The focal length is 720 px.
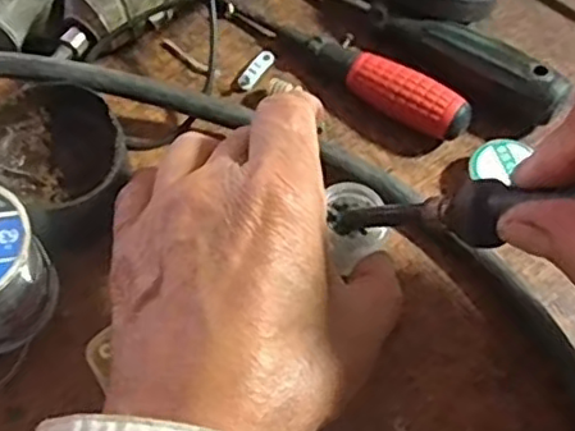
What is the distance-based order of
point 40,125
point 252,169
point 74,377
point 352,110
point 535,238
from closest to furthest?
point 535,238 < point 252,169 < point 74,377 < point 40,125 < point 352,110

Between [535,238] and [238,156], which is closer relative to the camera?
[535,238]

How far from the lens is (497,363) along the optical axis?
29.1 centimetres

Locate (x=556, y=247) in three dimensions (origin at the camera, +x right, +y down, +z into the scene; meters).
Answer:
(0.075, 0.009, 0.206)

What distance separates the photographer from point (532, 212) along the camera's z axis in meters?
0.21

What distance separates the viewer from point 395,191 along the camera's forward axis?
0.31 meters

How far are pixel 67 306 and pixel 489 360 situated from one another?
172 millimetres

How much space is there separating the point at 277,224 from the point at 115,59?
0.18m

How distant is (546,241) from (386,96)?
5.58 inches

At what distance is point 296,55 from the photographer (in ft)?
1.18

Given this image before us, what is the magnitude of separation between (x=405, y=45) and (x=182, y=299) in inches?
7.66

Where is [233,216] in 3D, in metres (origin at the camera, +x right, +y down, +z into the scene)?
(-0.017, 0.000, 0.224)

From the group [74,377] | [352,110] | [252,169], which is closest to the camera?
[252,169]

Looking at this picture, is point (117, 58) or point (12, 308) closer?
point (12, 308)

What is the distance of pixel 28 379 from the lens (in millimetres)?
281

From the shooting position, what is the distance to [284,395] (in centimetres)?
21.1

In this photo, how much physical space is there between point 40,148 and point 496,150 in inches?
7.92

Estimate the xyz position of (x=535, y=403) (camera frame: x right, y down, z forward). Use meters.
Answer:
(0.095, 0.072, 0.283)

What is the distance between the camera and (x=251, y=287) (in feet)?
0.71

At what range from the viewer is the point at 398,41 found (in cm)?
35.7

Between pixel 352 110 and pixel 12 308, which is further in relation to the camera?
pixel 352 110

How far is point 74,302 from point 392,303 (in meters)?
0.13

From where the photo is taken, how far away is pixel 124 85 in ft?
1.05
